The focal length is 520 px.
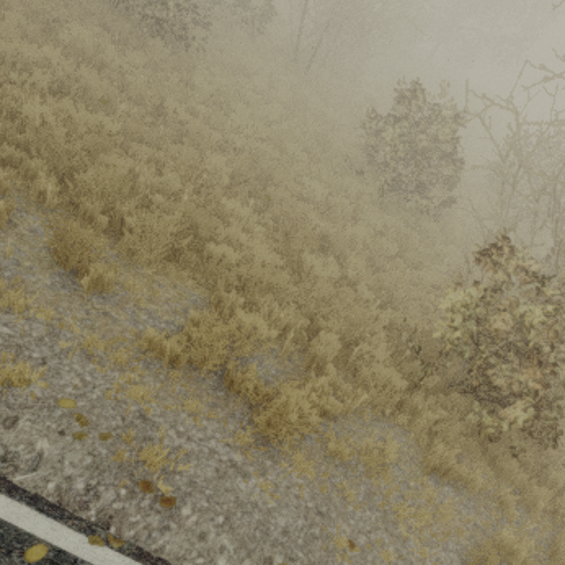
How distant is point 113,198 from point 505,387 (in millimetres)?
5841

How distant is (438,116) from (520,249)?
5841mm

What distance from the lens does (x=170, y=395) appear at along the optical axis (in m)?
5.49

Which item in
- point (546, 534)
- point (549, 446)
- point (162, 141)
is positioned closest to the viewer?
point (546, 534)

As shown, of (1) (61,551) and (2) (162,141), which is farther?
(2) (162,141)

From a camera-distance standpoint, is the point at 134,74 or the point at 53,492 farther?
the point at 134,74

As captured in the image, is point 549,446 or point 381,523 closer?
point 381,523

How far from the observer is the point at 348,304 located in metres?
8.61

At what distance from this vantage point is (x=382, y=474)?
581cm

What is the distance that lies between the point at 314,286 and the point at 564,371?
154 inches

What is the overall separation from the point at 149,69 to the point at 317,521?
1021 cm

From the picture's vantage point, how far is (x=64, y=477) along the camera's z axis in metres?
4.31

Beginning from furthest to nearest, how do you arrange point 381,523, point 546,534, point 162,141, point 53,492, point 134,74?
point 134,74
point 162,141
point 546,534
point 381,523
point 53,492

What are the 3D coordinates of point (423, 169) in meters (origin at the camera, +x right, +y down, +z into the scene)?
(3.46, -2.65, 12.78)

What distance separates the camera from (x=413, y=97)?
11.7 metres

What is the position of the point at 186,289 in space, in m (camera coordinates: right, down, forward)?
(-1.20, 0.15, 7.11)

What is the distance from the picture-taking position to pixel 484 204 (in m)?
17.2

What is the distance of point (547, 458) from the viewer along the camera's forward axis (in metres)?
7.63

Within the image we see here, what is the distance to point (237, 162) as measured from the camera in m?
10.1

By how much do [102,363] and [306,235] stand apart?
177 inches

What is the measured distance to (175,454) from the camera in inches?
194

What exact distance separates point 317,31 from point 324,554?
16683 mm

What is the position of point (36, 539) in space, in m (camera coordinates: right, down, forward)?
(-1.73, 1.84, 3.72)
